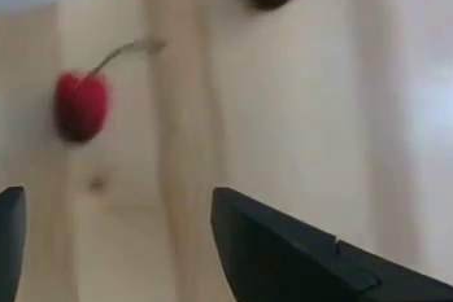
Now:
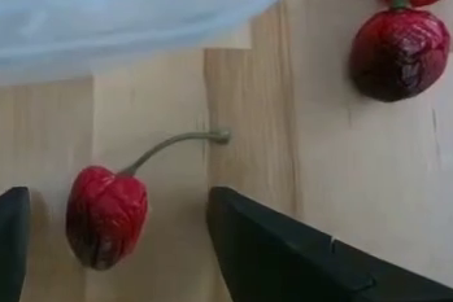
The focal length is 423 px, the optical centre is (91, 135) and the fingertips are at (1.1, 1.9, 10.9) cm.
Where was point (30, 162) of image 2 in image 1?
[17, 76]
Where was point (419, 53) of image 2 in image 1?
out of view
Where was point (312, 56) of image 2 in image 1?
out of view
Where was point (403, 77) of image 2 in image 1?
out of view
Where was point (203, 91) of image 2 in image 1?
[140, 12]
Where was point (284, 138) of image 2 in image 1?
[201, 42]
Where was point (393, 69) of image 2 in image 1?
out of view
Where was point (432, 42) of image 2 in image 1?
out of view
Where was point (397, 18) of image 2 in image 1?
out of view
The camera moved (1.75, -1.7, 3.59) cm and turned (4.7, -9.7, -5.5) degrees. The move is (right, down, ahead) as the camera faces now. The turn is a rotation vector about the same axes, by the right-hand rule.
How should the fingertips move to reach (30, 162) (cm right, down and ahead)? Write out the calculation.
Match in image 1: (17, 76)
Lens distortion: small
Corrected for the turn = (17, 76) rotated by (-4.7, 9.7, 5.5) degrees = (94, 108)
Parallax in x = 94 - 30 = 64 px
Pixels from centre = 94 - 91 = 3 px
Depth = (focal length × move right - pixels from centre × move ahead) / parallax = (423 × 1.75 - 3 × 3.59) / 64 = (740.25 - 10.77) / 64 = 729.48 / 64 = 11.4 cm
Right of the camera = (x - centre x) × depth / focal length = (30 - 91) × 11.4 / 423 = -1.6 cm
Down from the camera = (y - centre y) × depth / focal length = (162 - 135) × 11.4 / 423 = 0.7 cm
From the fingertips = (right, down, depth) - fingertips = (-1.6, 0.7, 11.4) - (1.1, 1.9, 10.9) = (-2.7, -1.2, 0.5) cm
Would closing now pinch that exact spot? maybe
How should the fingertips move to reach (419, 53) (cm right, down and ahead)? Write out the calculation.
Match in image 1: out of view, so can't triangulate
Depth ≈ 10.3 cm
Right of the camera = (x - centre x) × depth / focal length = (419 - 91) × 10.3 / 423 = 8.0 cm
Down from the camera = (y - centre y) × depth / focal length = (53 - 135) × 10.3 / 423 = -2.0 cm
From the fingertips = (right, down, depth) - fingertips = (8.0, -2.0, 10.3) - (1.1, 1.9, 10.9) = (6.9, -3.9, -0.6) cm
Would closing now pinch that exact spot? no
